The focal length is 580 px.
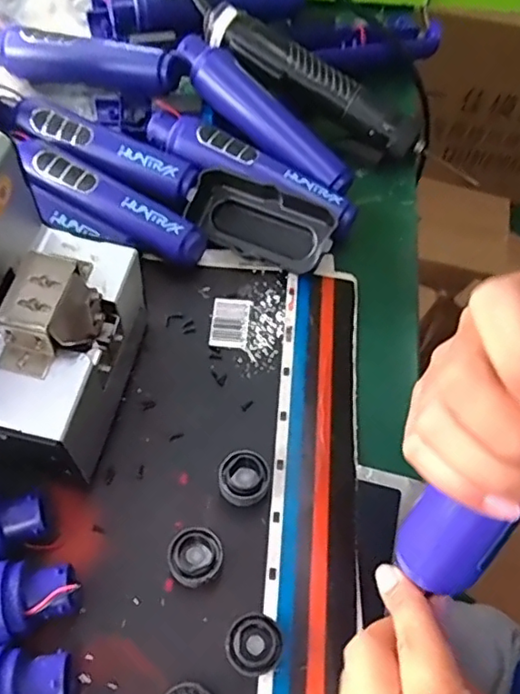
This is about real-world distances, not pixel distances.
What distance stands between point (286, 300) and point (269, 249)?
0.046m

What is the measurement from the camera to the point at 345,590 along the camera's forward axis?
0.322 meters

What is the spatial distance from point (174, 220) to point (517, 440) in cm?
28.7

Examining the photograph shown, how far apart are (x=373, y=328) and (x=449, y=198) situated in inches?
38.02

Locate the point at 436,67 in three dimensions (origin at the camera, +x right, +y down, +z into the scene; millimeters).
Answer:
(376, -592, 1263)

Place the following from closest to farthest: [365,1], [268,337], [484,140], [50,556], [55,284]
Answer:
[55,284]
[50,556]
[268,337]
[365,1]
[484,140]

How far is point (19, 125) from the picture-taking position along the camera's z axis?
452 mm

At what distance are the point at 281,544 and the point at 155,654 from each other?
9.0 cm

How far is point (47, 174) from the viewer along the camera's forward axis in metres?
0.421

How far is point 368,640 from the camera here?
23.7cm

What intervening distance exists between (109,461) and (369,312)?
8.24 inches

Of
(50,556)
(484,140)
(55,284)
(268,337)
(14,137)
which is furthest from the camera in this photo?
(484,140)

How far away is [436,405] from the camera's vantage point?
0.210 metres

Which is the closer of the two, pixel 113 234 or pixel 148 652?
pixel 148 652

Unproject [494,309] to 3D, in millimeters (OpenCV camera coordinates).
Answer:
(78, -12, 194)

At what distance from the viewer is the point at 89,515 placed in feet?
1.103

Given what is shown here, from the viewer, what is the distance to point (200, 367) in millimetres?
388

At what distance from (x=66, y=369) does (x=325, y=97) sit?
33.0cm

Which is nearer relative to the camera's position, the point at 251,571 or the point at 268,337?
the point at 251,571

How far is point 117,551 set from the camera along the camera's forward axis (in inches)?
12.82

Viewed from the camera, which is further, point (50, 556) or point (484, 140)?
point (484, 140)

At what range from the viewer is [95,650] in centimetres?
29.8

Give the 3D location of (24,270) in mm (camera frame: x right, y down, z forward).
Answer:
(-119, -38, 295)
